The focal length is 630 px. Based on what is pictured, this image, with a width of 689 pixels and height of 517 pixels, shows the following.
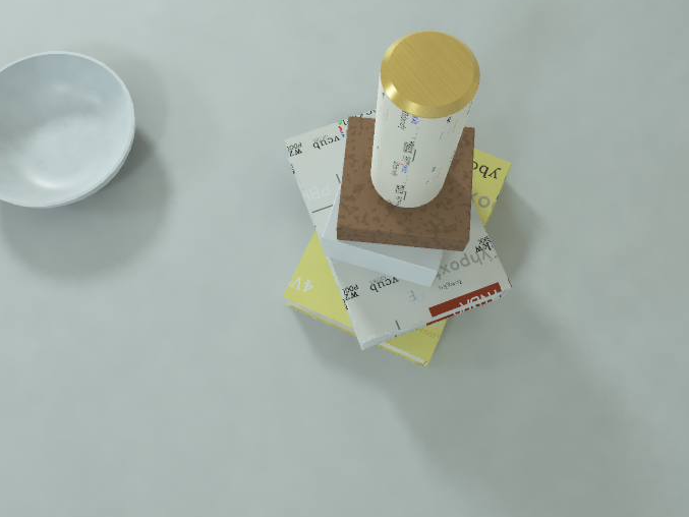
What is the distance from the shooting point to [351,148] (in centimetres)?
46.9

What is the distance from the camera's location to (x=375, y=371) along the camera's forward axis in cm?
56.2

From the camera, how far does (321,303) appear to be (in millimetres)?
546

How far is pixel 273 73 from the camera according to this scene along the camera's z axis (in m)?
0.652

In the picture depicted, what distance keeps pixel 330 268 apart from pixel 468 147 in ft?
0.532

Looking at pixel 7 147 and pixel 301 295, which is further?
pixel 7 147

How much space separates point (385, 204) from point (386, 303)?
0.092 metres

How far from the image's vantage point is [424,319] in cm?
50.5

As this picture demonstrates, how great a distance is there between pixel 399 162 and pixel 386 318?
15.9 centimetres

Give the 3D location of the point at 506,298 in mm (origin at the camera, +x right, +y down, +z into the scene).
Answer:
(149, 37, 581)

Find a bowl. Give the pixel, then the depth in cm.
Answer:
(48, 129), 62.9 cm

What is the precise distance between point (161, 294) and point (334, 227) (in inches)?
7.84

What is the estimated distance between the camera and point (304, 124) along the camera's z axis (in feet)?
2.081

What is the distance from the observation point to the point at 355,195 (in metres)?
0.458

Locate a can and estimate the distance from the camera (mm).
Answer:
(420, 114), 330 mm

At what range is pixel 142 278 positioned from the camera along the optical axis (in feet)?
1.929

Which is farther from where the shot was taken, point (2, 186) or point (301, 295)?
point (2, 186)

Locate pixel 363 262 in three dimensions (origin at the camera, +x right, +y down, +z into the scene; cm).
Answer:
(1.5, 0.3, 50.2)

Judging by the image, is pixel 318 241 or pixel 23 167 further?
pixel 23 167
